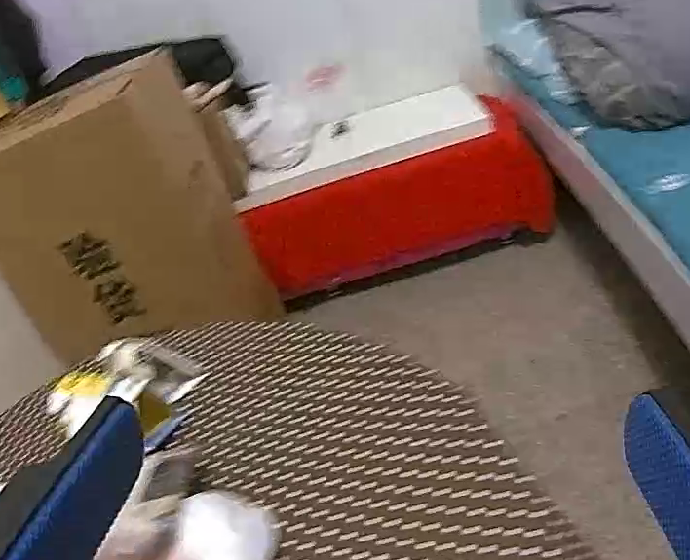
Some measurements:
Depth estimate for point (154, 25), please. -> 1530 millimetres
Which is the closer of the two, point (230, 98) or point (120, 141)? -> point (120, 141)
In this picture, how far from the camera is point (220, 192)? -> 1357 millimetres
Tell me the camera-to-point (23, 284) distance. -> 1152 millimetres
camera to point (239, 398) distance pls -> 450 millimetres
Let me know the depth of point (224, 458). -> 406 millimetres
